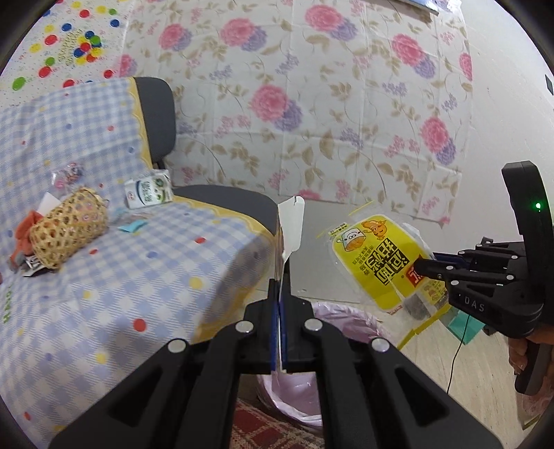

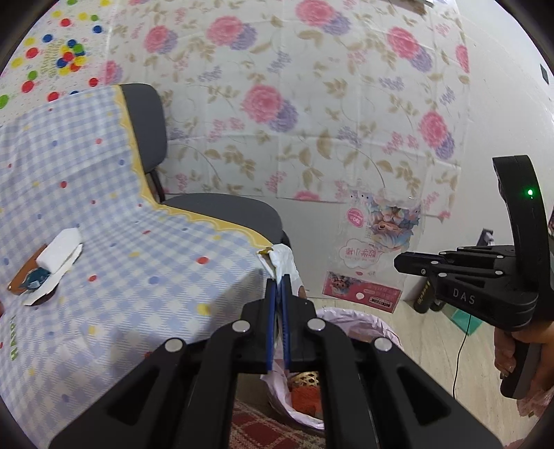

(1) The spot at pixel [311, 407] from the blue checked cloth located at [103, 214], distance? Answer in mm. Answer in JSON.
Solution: {"value_mm": 618}
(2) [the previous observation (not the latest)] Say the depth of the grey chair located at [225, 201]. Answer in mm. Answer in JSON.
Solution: {"value_mm": 412}
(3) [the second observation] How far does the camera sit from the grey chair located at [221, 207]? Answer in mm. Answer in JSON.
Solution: {"value_mm": 414}
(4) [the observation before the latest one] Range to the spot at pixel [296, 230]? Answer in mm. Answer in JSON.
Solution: {"value_mm": 126}
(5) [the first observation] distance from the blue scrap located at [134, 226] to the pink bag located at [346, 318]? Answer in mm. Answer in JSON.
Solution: {"value_mm": 462}
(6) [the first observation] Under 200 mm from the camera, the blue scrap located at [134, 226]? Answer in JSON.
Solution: {"value": false}
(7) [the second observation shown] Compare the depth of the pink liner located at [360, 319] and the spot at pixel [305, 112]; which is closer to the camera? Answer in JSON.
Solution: {"value": "pink liner located at [360, 319]"}
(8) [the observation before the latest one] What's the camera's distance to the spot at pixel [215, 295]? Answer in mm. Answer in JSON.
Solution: {"value_mm": 242}
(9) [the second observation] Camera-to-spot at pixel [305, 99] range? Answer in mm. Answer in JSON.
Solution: {"value_mm": 473}
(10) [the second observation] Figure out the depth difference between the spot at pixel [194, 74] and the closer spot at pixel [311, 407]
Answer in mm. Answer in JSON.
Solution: {"value_mm": 134}
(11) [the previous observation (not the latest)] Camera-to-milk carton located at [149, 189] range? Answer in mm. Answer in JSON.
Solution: {"value_mm": 405}
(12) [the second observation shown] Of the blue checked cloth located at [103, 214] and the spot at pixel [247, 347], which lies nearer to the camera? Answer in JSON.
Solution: {"value": "spot at pixel [247, 347]"}
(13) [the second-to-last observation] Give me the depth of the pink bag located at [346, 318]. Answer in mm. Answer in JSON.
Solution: {"value_mm": 425}
